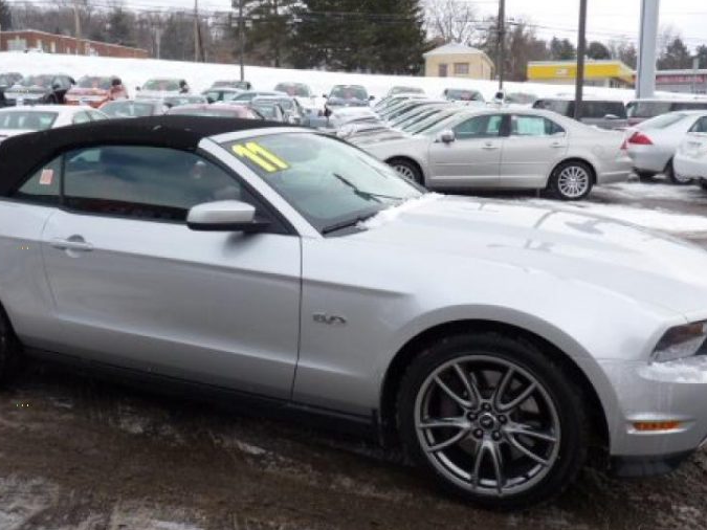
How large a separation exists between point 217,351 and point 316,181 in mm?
999

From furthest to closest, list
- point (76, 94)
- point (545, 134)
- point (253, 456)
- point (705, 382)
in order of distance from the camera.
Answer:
point (76, 94), point (545, 134), point (253, 456), point (705, 382)

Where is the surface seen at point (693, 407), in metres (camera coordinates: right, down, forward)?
(1.29, 0.54, 3.04)

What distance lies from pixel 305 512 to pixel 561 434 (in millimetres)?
1087

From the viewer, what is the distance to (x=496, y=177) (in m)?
13.3

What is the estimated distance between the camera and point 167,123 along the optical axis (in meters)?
4.08

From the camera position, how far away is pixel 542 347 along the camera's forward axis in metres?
3.11

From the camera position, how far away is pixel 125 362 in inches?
152

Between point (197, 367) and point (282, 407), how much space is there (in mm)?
467

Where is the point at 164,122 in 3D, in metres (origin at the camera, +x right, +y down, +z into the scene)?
(-1.02, -0.77, 4.13)

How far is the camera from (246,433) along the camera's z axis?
13.0 ft

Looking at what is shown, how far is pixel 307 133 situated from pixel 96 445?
2.09m

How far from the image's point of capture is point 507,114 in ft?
44.0

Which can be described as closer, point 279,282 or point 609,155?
point 279,282

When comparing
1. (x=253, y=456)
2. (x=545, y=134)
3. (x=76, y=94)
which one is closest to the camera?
(x=253, y=456)

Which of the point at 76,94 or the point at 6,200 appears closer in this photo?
the point at 6,200

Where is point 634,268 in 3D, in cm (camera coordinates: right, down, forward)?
(120, 1, 339)

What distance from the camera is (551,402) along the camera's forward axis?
10.1 ft

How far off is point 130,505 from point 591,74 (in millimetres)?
79699

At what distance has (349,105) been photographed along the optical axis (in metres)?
30.8

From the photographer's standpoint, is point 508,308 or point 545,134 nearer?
point 508,308

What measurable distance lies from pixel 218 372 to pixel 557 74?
78048mm

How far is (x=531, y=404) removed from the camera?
3.16 meters
